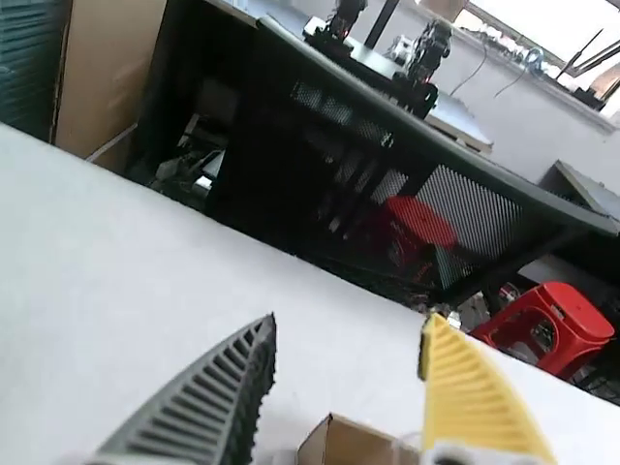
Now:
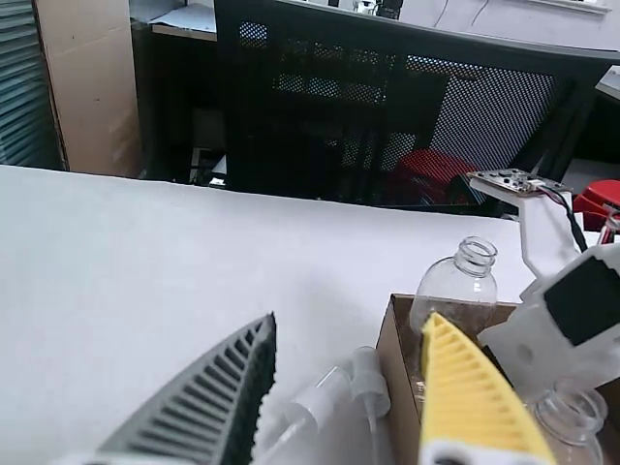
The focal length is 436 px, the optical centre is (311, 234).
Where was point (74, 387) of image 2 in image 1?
out of view
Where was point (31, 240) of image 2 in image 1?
out of view
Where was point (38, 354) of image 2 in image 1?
out of view
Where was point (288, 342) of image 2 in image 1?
hidden
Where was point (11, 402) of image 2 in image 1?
out of view
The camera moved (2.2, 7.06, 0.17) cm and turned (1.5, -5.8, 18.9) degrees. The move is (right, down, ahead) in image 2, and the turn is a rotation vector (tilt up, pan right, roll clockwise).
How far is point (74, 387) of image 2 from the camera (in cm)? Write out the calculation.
Match in image 1: out of view, so can't triangulate
Estimated depth: about 30.8 cm
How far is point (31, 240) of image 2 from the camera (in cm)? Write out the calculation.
Match in image 1: out of view, so can't triangulate
Estimated depth: about 44.3 cm
